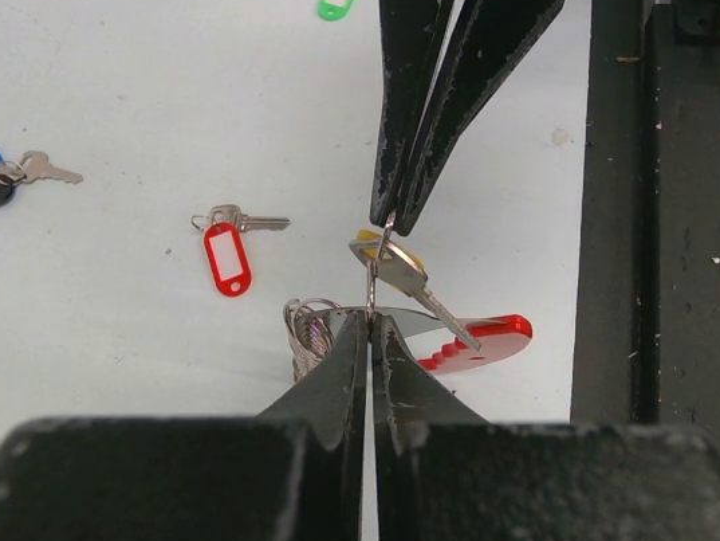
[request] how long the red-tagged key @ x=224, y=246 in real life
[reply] Maybe 4.8 cm.
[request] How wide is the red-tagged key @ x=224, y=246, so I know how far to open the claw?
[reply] 2.1 cm, roughly.
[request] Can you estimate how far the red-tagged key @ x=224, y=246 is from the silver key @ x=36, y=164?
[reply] Close to 16.1 cm.
